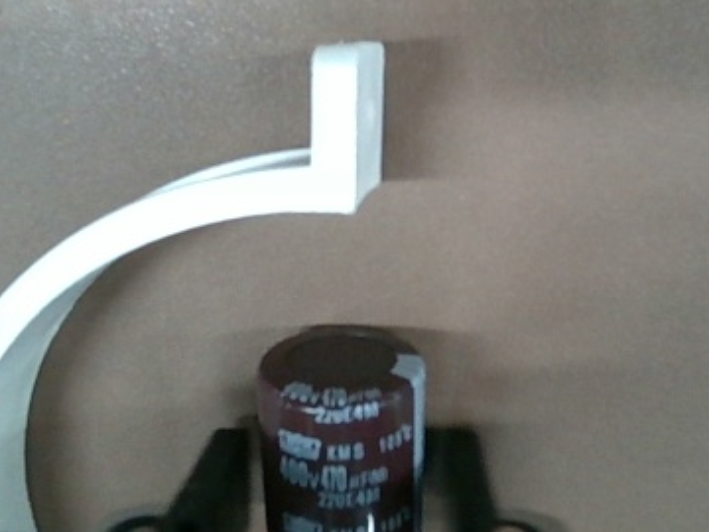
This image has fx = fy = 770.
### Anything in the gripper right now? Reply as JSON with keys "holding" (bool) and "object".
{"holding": true, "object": "dark brown cylindrical capacitor"}

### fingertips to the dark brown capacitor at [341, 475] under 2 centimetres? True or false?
false

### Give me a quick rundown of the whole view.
A dark brown cylindrical capacitor with pale printing sits between black gripper fingers at the bottom of the frame. A white curved part with a squared, upright end comes in from the left. The background is a plain brown surface with a few soft shadows.

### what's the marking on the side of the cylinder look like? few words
pale printed lettering and a light vertical stripe

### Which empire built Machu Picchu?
The Inca Empire

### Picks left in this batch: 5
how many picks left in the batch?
There are 5 picks left in this batch.

